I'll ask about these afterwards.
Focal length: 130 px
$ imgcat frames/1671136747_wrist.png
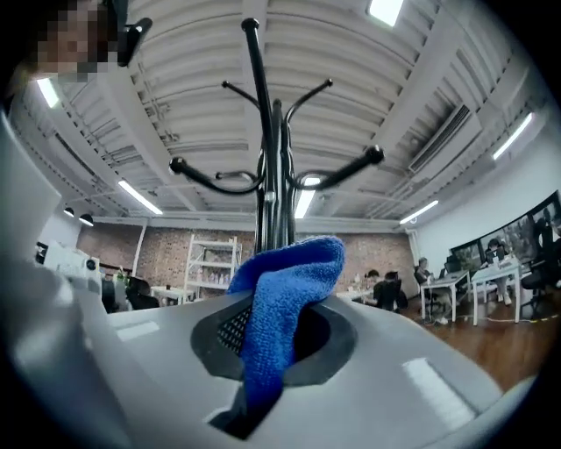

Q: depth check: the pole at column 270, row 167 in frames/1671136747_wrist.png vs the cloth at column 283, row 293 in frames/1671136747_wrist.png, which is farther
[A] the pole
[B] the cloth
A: A
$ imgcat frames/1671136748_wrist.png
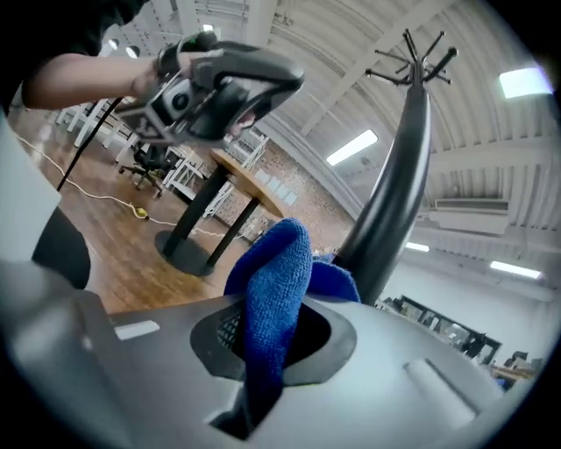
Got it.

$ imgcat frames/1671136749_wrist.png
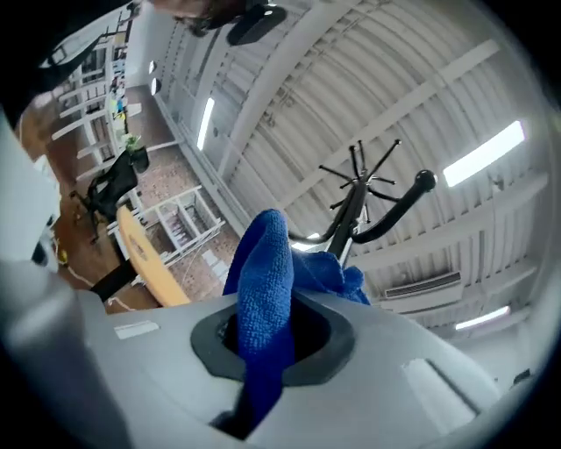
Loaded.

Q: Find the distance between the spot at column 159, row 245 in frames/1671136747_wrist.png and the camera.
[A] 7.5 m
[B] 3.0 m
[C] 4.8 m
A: B
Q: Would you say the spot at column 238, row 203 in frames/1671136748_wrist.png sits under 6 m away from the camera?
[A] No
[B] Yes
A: B
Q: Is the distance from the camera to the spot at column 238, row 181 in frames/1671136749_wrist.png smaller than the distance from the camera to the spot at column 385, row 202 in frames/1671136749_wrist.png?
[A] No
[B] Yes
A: A
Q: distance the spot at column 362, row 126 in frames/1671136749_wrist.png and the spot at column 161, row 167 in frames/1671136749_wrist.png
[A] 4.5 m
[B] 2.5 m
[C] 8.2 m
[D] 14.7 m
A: A
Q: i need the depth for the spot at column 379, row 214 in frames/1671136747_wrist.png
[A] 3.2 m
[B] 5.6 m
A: A
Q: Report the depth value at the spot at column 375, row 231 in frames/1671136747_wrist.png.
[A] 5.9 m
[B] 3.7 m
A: B
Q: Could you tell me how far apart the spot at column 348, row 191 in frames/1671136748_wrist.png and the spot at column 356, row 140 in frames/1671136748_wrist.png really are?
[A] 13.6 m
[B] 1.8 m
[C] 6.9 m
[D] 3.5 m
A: B
